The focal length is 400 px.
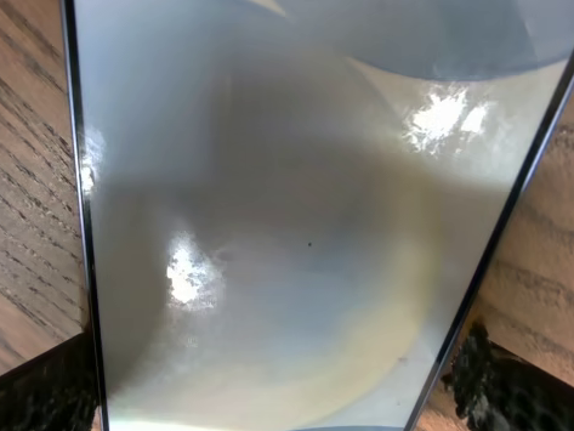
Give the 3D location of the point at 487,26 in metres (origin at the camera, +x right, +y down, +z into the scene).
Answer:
(0.032, -0.030, 0.063)

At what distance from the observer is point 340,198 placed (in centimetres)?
7.5

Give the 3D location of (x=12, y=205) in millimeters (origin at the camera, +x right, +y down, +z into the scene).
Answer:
(-55, -2, 79)

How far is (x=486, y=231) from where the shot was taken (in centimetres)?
7.9

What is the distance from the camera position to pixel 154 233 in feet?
0.259

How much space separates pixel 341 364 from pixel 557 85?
0.235 feet

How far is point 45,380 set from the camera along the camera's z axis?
0.074 metres

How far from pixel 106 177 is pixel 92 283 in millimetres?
26

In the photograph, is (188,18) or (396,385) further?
(396,385)

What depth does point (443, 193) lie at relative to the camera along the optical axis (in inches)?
2.94

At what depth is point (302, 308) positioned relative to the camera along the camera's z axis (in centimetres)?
8.6

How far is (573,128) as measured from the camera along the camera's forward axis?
0.071m

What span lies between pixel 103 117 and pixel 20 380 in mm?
49

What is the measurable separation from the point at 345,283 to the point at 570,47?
58 millimetres

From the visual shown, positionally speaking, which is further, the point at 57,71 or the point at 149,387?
the point at 149,387

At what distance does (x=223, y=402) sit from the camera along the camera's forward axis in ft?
0.325

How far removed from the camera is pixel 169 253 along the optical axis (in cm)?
8.1

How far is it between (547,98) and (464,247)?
3.1 centimetres

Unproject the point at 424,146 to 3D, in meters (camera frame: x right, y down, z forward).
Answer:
(0.025, -0.012, 0.071)

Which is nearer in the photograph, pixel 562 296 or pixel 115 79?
pixel 115 79

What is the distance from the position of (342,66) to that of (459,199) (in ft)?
0.111
